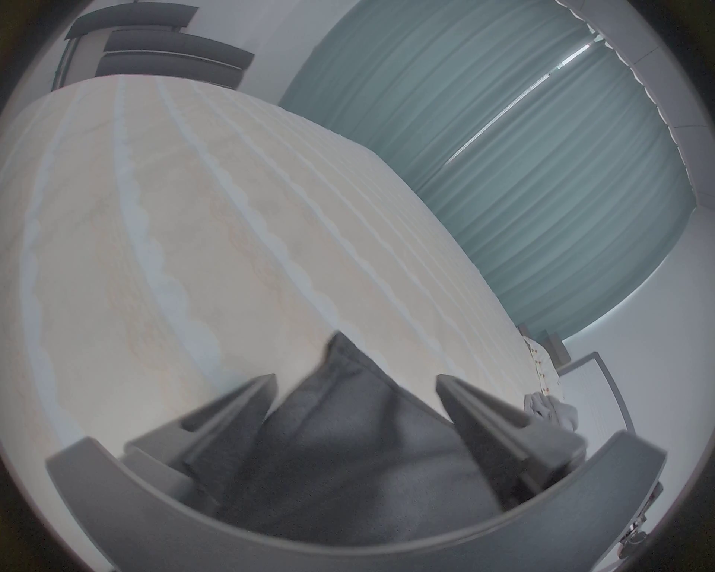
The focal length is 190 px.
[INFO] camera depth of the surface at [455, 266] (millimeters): 519
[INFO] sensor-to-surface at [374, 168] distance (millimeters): 616
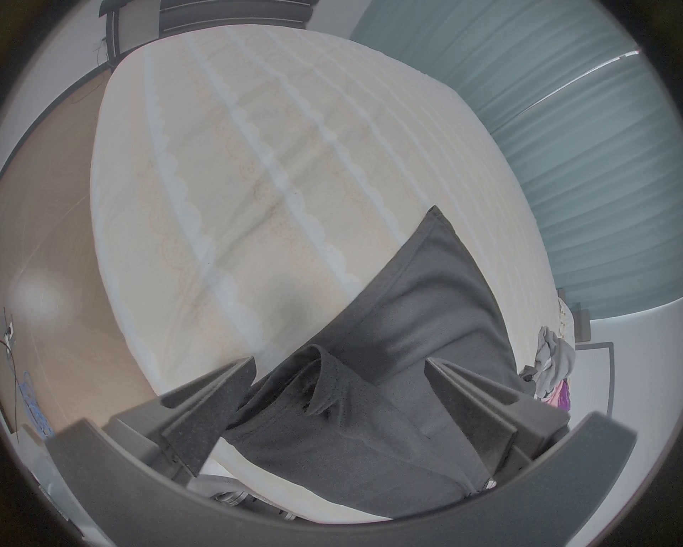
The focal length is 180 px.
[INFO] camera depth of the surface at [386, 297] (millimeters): 154
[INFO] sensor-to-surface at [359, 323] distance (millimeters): 139
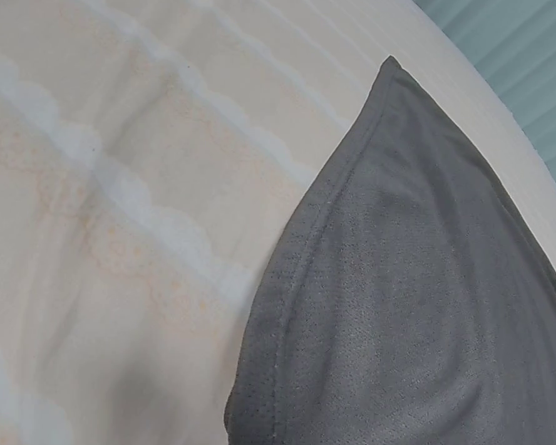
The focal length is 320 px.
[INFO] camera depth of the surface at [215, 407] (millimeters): 92
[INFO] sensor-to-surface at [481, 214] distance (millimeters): 287
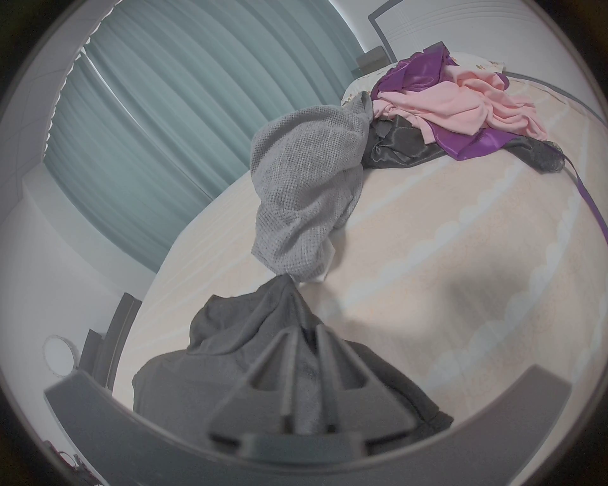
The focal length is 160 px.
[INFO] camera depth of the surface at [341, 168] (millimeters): 166
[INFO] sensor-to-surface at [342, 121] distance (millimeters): 172
